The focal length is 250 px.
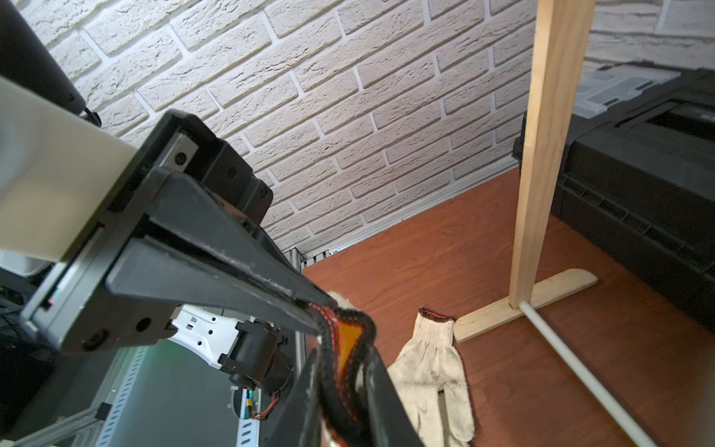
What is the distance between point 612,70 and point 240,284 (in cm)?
61.4

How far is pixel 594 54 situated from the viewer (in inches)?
18.08

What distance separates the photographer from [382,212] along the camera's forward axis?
0.70 meters

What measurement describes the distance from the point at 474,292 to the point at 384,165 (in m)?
0.33

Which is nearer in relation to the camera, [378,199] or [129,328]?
[129,328]

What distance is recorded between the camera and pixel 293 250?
70.3 cm

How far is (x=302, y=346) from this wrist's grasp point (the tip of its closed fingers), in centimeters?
45.9

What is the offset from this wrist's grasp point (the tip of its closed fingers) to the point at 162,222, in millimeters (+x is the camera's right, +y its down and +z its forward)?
(-77, -49, 10)

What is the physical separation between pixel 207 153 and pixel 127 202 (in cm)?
4.7

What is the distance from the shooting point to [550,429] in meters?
0.30

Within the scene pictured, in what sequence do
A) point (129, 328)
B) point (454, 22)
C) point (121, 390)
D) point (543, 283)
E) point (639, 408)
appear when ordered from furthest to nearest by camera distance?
1. point (121, 390)
2. point (454, 22)
3. point (543, 283)
4. point (639, 408)
5. point (129, 328)

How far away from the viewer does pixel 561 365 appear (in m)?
0.33

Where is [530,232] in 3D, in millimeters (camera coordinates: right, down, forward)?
(211, 14, 283)

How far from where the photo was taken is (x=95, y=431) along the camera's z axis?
555 millimetres

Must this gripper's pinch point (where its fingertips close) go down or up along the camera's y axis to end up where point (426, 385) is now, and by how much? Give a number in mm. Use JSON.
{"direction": "down", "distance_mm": 175}

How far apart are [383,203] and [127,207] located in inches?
24.34

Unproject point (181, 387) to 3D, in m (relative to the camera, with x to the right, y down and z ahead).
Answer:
(-0.355, 0.342, 0.547)

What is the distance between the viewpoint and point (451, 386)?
0.36m

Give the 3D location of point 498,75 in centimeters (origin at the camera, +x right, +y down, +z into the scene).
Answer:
(34.2, -29.9, 55.5)

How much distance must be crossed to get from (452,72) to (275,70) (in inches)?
14.42

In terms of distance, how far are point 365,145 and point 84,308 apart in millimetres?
546

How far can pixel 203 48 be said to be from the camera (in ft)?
1.42

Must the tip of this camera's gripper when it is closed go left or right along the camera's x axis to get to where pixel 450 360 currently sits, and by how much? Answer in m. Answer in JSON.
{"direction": "right", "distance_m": 0.161}

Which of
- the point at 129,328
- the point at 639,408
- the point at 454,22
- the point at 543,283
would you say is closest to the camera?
the point at 129,328

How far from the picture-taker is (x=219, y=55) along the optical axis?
44.3cm

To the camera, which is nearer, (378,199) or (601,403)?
(601,403)

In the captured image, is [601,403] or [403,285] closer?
[601,403]
